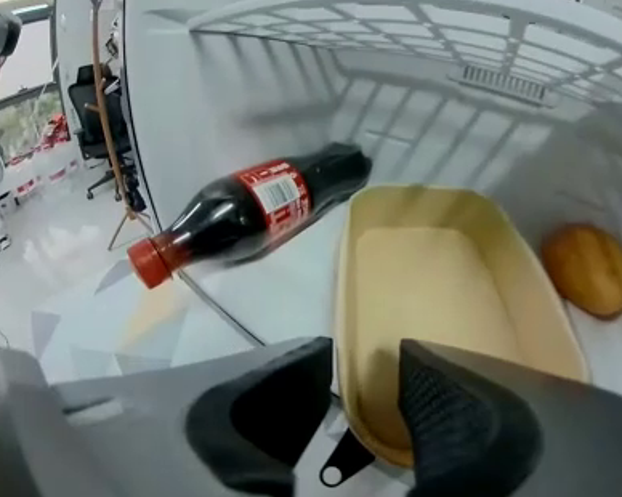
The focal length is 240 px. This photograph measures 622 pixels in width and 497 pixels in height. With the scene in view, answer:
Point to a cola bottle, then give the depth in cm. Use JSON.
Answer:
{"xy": [242, 207], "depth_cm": 16.2}

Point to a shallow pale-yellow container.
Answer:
(446, 279)

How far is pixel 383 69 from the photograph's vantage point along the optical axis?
19.7cm

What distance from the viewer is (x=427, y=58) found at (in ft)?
0.532

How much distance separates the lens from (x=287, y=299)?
172 millimetres

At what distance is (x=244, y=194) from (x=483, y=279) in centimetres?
17.3

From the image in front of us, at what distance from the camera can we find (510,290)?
0.125 m

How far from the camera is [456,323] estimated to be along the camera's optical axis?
0.429 ft

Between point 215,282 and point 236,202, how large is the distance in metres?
0.065

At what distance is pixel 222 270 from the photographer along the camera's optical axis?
19.0 cm

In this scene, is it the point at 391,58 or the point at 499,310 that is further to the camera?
the point at 391,58

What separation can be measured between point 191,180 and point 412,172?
0.701ft

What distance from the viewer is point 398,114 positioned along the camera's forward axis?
21.5 cm

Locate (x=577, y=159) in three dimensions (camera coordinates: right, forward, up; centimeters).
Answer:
(23.1, 12.3, 7.3)

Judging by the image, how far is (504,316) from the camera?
12.6 cm

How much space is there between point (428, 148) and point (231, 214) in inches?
7.80

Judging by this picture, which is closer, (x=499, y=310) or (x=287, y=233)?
(x=499, y=310)

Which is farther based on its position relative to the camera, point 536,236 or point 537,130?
point 536,236

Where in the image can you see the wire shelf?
(491, 37)

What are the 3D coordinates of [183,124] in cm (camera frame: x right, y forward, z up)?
(-9.0, 14.9, 8.1)
